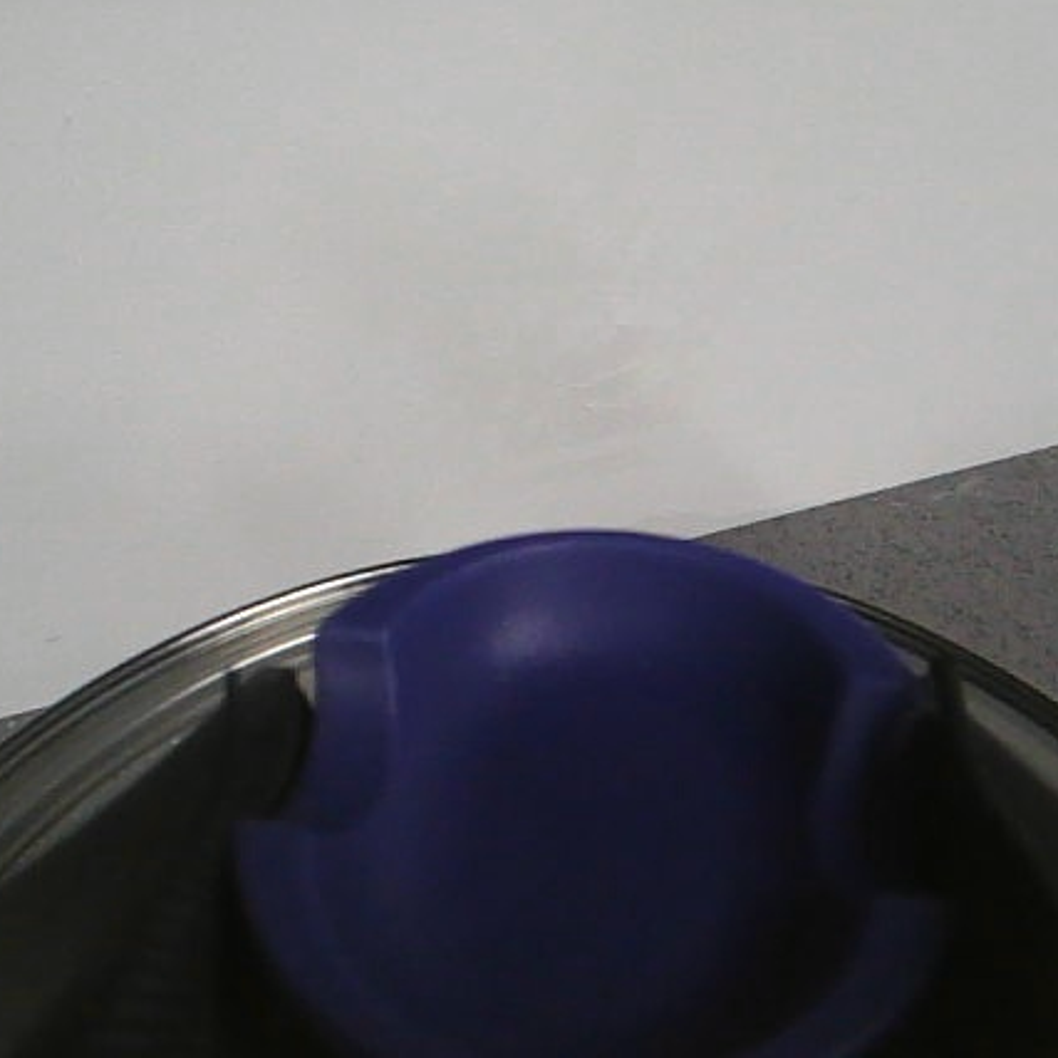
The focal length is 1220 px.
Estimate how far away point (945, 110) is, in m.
0.423
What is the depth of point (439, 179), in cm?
36.6
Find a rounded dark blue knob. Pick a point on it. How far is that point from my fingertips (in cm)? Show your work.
Where the fingertips would meet: at (594, 761), depth ≈ 11.6 cm
Rounded dark blue knob: at (588, 821), depth ≈ 11.1 cm
Forward = object depth - fingertip depth = 11.1 - 11.6 = -0.5 cm
Right of the fingertips ≈ -0.1 cm
Down from the fingertips ≈ 0.4 cm
Distance = sqrt(forward^2 + right^2 + down^2) = sqrt((-0.5)^2 + (-0.1)^2 + 0.4^2) = 0.6 cm
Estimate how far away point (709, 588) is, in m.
0.120
